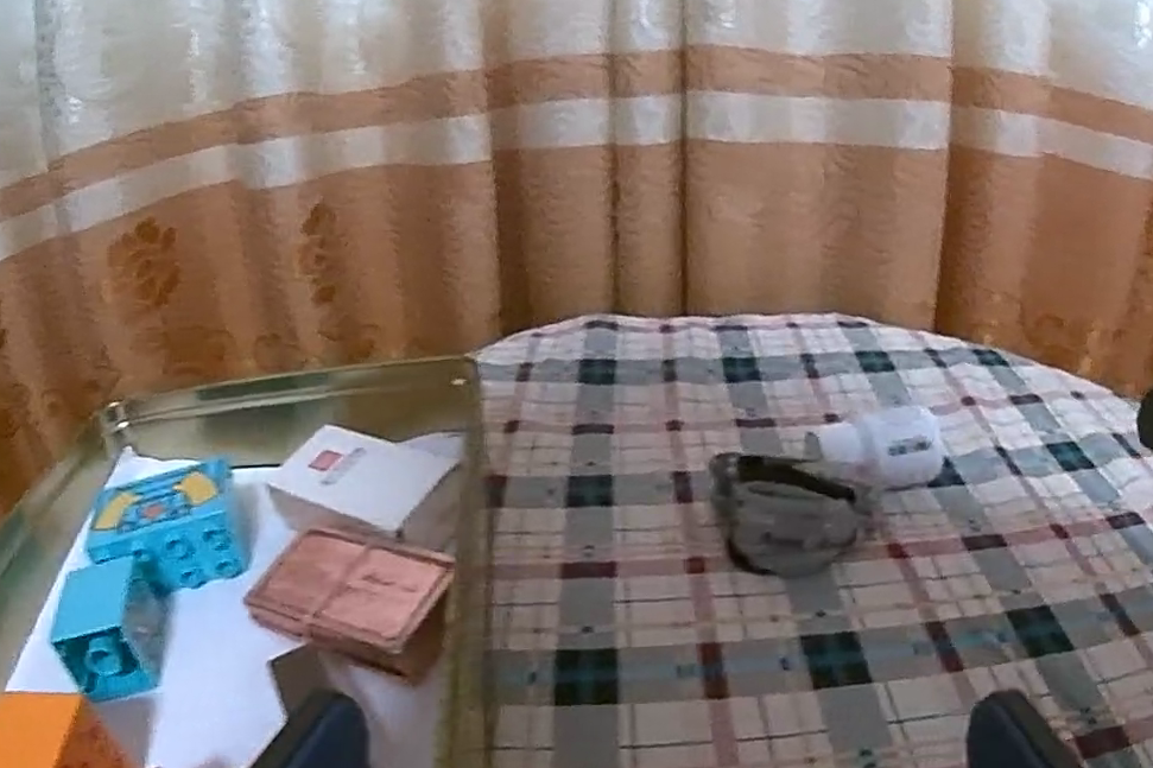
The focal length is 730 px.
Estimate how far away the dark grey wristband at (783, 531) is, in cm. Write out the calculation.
Physical size: about 4.4 cm
Opposite edges: (779, 576), (791, 460)
Size in the image = sqrt((791 - 779)^2 + (576 - 460)^2) = 117 px
Depth = focal length * physical size / size in the image = 730 * 4.4 / 117 = 27.5 cm
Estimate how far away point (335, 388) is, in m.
0.299
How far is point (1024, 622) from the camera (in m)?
0.246
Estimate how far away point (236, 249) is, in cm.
51.9
